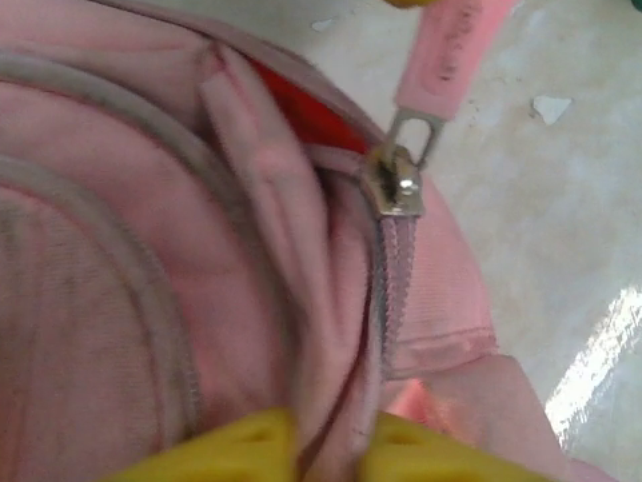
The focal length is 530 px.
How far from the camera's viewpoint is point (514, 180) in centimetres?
19.6

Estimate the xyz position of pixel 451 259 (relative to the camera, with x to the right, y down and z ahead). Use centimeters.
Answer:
(3.2, 0.5, 12.9)

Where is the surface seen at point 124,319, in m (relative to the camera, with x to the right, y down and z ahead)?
(-0.045, 0.018, 0.122)

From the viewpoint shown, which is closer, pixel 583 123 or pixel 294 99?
pixel 294 99

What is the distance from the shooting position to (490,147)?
0.656 feet

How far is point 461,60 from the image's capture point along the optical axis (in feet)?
0.23

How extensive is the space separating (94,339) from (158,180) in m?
0.04

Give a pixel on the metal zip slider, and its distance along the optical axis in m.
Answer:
(398, 178), 0.094 m

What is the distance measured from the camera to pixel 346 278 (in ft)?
0.32

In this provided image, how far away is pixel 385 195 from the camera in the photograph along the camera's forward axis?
0.310ft

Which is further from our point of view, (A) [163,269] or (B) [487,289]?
(B) [487,289]

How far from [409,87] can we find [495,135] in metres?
0.14

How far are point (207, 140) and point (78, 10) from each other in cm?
5.8

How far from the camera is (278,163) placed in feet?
0.37

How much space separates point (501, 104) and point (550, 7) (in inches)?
2.06

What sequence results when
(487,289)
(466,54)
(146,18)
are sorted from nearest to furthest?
(466,54)
(146,18)
(487,289)

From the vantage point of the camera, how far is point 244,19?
21.5 centimetres

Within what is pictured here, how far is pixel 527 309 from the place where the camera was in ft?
0.60
